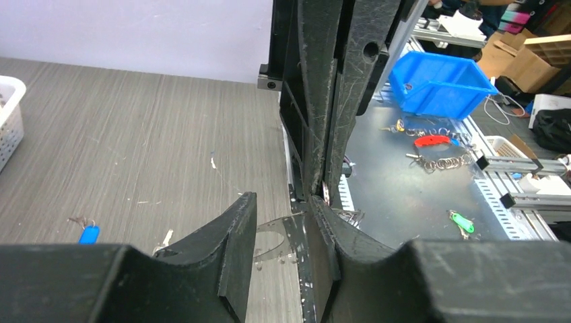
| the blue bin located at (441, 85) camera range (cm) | 74.6 |
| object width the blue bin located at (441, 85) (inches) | 7.2 |
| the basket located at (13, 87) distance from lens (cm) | 48.5 |
